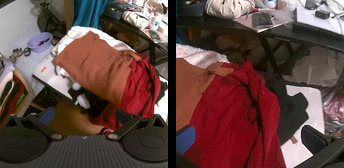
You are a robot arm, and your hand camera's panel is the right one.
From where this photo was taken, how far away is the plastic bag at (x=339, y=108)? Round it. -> 100 cm
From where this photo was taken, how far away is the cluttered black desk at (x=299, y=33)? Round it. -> 65 cm
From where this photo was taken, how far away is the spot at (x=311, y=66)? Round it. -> 99 cm
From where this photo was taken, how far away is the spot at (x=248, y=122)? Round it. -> 49 cm
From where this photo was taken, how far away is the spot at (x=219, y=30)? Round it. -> 69 cm
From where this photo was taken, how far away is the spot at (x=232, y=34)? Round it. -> 114 cm
